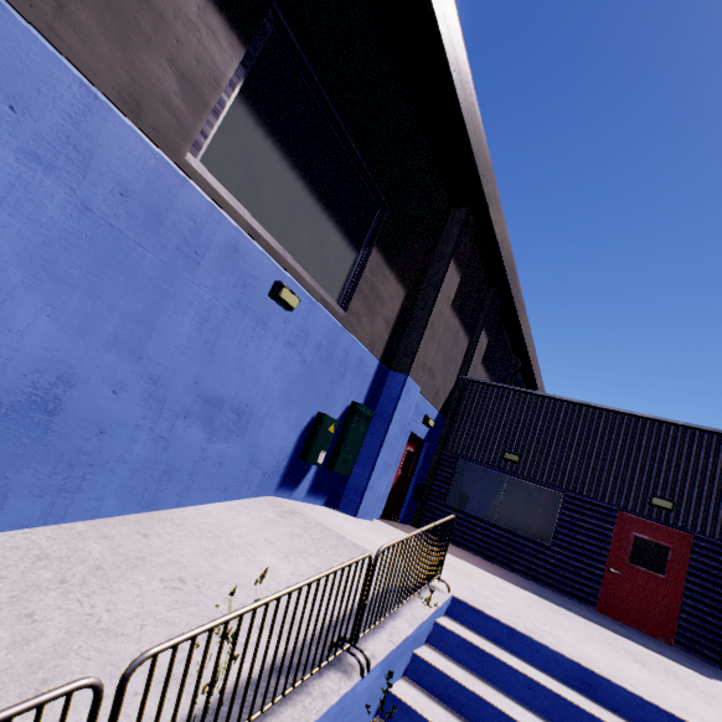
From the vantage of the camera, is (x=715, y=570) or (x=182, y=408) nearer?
(x=182, y=408)

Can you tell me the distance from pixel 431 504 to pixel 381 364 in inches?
215

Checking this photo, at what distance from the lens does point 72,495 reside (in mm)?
4384

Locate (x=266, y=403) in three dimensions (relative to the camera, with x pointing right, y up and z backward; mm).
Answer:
(-1606, -729, -6632)

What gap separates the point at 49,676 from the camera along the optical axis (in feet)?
8.21

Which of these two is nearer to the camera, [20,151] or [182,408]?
[20,151]

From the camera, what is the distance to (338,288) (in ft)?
25.8

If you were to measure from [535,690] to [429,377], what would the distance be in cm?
784

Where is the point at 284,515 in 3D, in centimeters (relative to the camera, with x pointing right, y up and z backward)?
(-125, -252, -636)

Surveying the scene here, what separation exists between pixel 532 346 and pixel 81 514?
18229 millimetres

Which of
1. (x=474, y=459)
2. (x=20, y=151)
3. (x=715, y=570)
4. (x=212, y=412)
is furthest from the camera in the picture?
(x=474, y=459)

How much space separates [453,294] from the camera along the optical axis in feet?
36.4

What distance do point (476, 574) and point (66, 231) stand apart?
27.8 ft

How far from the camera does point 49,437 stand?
4102mm

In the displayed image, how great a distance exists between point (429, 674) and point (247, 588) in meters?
2.11

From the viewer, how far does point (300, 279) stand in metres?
6.80

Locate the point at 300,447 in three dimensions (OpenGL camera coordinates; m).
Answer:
(-1.17, -1.67, -7.60)

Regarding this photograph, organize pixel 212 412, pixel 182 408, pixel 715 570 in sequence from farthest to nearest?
pixel 715 570, pixel 212 412, pixel 182 408

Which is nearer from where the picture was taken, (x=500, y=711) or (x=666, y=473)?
(x=500, y=711)

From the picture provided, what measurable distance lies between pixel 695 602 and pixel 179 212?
1273cm

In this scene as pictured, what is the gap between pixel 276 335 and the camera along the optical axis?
21.5 ft

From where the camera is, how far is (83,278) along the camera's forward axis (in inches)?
162

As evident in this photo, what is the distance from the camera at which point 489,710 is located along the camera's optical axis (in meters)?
3.79
